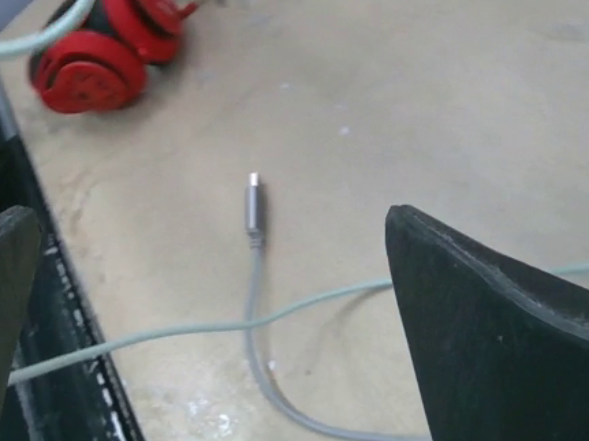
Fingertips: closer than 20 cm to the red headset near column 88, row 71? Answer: No
